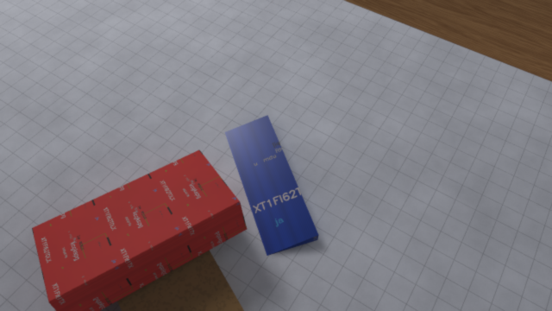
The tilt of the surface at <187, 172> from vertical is 75 deg.
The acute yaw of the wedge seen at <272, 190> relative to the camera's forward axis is 20 deg.
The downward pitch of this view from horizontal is 55 deg.
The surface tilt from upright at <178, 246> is 15 deg.
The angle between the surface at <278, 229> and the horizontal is 13 deg.
